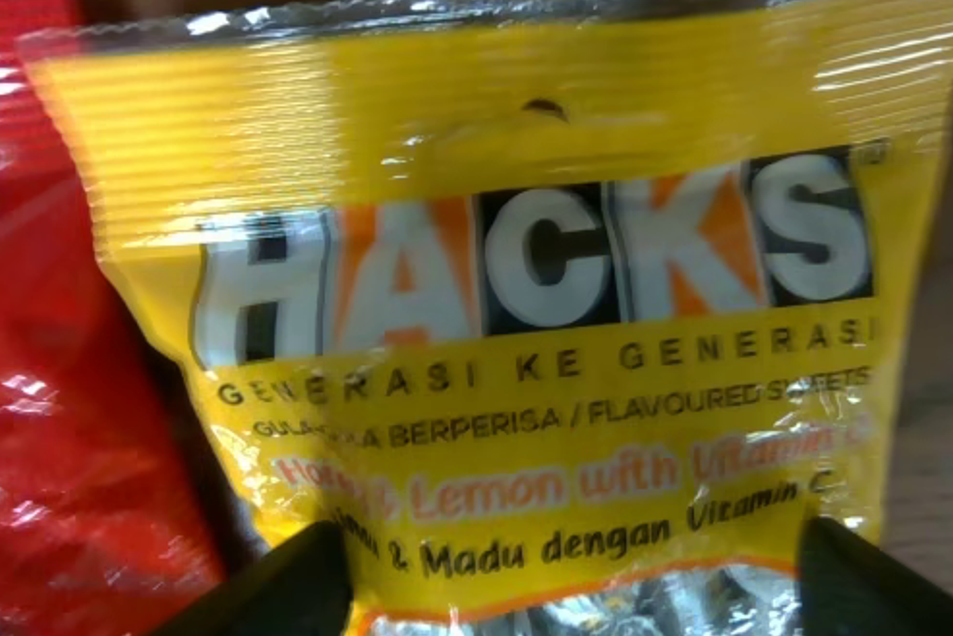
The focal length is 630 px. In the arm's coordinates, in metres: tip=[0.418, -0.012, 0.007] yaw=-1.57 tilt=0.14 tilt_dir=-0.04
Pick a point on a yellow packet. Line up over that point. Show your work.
Yellow packet: at (513, 232)
Spot straight below the gripper: (563, 569)
Gap right in the image ≈ -0.007 m
Gap up in the image ≈ 0.050 m
Image right, in the arm's axes = (cos(yaw), sin(yaw)) = (cos(-1.57), sin(-1.57)) = (0.001, -1.000)
Image up, in the arm's axes = (-sin(yaw), cos(yaw)) = (1.000, 0.001)
Move = gap right × image right + gap up × image up = -0.007 × (0.001, -1.000) + 0.050 × (1.000, 0.001) = (0.050, 0.007) m
Goal = tip + move = (0.418, -0.012) + (0.050, 0.007) = (0.468, -0.005) m
Length of the move = √(0.050² + 0.007²) = 0.050 m
Lined up to begin with (within 0.02 m)? 0.050 ≥ 0.02, so no
